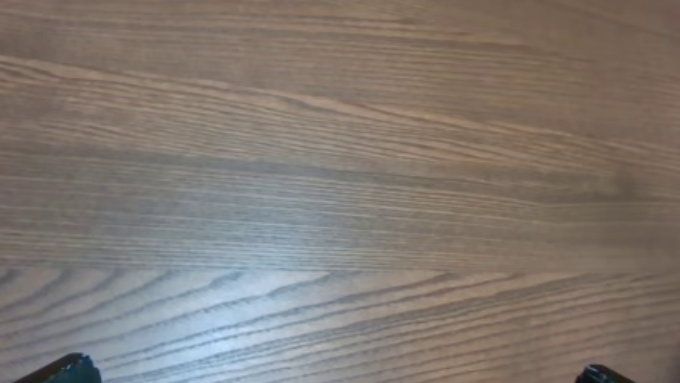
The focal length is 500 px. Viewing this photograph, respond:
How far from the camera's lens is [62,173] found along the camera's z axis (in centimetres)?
34.3

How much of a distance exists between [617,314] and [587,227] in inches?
3.53

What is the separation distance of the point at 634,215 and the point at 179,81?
0.49m

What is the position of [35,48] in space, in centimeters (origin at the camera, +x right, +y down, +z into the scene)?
(-23.0, -10.8, 37.5)

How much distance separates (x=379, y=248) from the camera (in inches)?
16.08

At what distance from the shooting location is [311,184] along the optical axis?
0.41m

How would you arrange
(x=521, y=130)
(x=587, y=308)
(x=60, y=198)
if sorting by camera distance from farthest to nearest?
(x=521, y=130), (x=587, y=308), (x=60, y=198)

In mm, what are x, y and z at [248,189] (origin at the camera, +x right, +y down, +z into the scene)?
(-71, -2, 389)

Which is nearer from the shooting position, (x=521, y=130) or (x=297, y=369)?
(x=297, y=369)

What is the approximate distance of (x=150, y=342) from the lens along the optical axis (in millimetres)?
318

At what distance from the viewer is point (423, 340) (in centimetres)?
38.7

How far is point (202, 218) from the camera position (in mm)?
366

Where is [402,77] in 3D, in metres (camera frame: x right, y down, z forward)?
(0.062, -0.114, 0.501)

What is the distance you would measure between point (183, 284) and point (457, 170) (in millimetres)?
270

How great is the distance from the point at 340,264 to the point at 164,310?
0.13 metres

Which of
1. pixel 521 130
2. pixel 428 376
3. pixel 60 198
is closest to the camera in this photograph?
pixel 60 198

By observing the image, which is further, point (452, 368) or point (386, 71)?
point (386, 71)

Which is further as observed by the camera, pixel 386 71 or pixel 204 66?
pixel 386 71

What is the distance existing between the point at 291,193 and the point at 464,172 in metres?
0.18

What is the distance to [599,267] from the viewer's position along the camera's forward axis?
19.24 inches

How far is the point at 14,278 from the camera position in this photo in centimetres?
30.6

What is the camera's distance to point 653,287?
1.655ft

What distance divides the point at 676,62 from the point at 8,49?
813 millimetres
